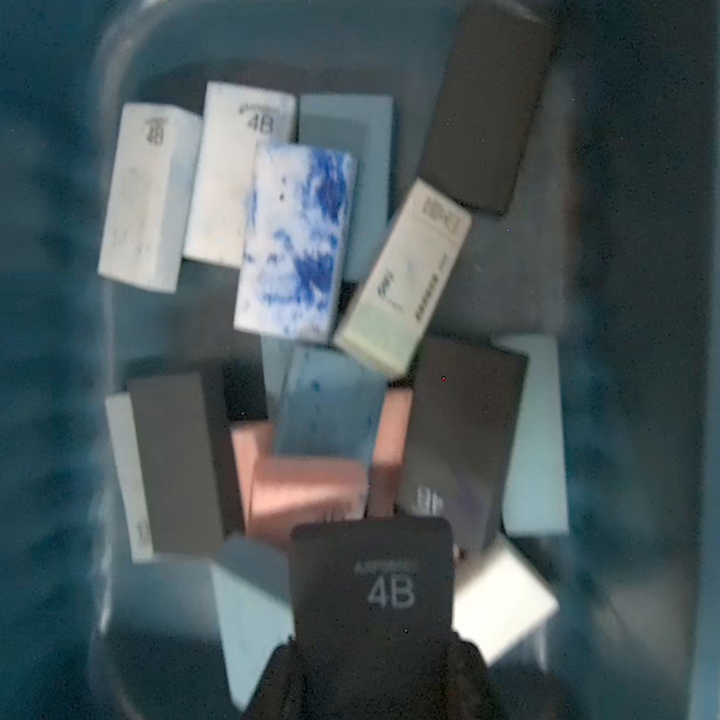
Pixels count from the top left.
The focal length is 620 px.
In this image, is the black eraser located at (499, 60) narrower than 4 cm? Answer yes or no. Yes
